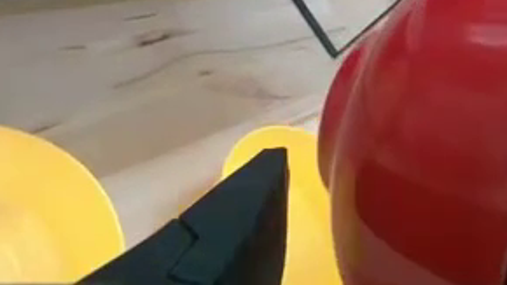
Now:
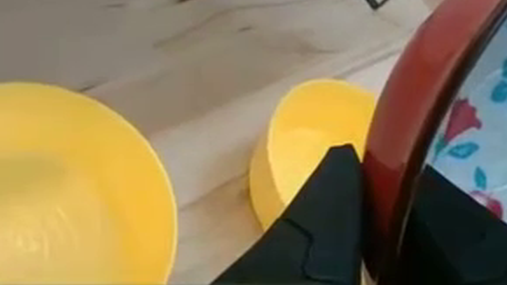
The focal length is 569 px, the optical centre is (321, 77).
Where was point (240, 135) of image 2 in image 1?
[194, 178]
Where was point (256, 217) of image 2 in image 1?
hidden
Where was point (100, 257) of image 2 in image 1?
out of view
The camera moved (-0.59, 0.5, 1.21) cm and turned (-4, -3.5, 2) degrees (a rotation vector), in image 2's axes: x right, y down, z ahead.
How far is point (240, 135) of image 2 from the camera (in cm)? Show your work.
Same point in image 1: (194, 178)
Lens distortion: small
Without the rotation = (194, 178) rotated by (4, 3.5, -2) degrees = (234, 140)
Parallax in x = 234 - 240 = -6 px, too small to triangulate
Depth by eye ≈ 35.3 cm
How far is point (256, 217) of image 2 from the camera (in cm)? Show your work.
Same point in image 1: hidden, so can't triangulate
Depth by eye ≈ 32.7 cm
